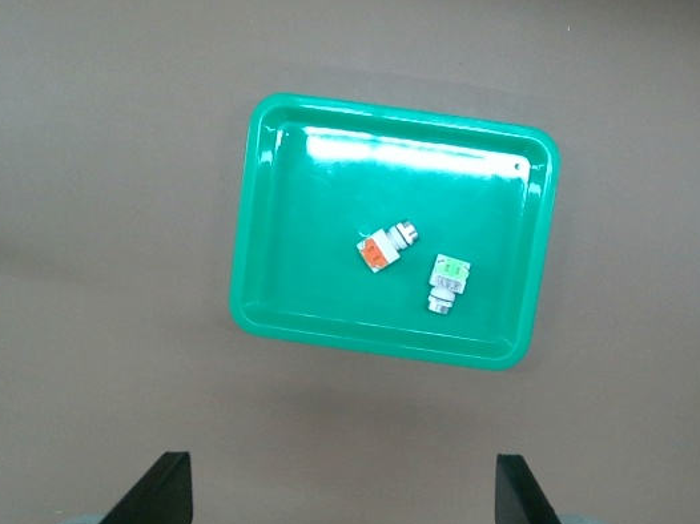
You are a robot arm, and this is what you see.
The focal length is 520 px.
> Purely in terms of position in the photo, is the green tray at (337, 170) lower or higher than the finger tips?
higher
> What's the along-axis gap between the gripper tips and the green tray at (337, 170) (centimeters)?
42.6 centimeters
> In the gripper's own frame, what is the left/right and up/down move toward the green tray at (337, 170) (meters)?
0.036 meters to the left and 0.137 meters up
